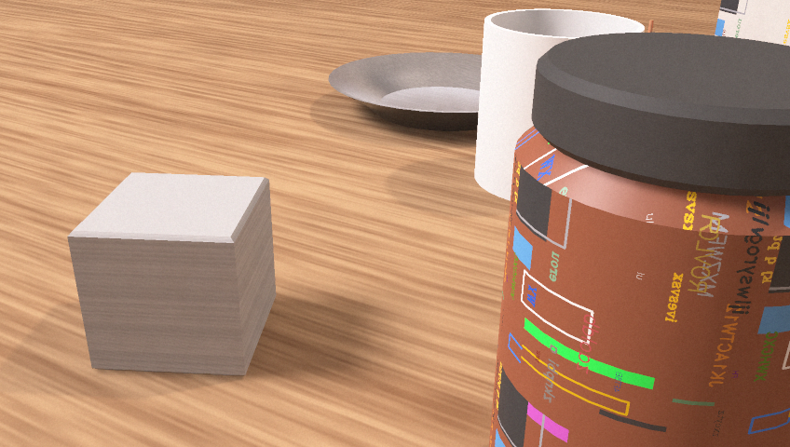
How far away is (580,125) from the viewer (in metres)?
0.135

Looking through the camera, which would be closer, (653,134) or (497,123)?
(653,134)

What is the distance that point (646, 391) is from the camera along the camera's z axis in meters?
0.141

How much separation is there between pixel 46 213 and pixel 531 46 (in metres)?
0.239

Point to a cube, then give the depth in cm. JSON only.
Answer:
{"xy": [176, 273], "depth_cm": 23.1}

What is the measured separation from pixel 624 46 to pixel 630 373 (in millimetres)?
69

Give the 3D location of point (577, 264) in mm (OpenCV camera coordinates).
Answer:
(34, 8, 140)

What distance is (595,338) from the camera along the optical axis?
142 millimetres

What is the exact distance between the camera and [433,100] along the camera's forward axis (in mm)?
528

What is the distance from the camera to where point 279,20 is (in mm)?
803

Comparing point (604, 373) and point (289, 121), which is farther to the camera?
point (289, 121)

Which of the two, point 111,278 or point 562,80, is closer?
point 562,80

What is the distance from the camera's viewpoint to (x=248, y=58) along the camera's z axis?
649 millimetres

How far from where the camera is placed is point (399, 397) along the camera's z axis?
0.786 ft

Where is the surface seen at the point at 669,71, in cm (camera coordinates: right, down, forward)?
(5.1, -2.8, 14.2)

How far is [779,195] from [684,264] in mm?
19

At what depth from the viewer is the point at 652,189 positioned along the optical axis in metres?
0.131
